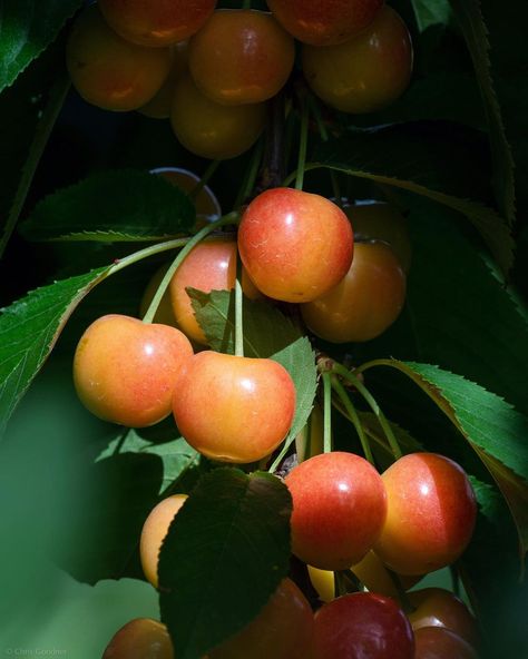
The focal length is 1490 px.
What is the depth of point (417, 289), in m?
0.368
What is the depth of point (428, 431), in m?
0.345
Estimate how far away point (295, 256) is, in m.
0.291
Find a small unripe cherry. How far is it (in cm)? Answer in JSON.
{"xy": [129, 369], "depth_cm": 29.1}
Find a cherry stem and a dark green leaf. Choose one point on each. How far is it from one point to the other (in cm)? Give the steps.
Cherry stem: at (181, 258), depth ≈ 30.8 cm
Dark green leaf: at (111, 209), depth ≈ 32.2 cm
Offset across the image ≈ 1.9 cm
Depth offset = 32.2 − 30.8 = 1.4 cm
Total distance = √(offset across the image² + depth offset²) = √(1.9² + 1.4²) = 2.4 cm
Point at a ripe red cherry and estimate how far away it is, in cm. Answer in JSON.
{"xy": [426, 513], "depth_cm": 28.5}
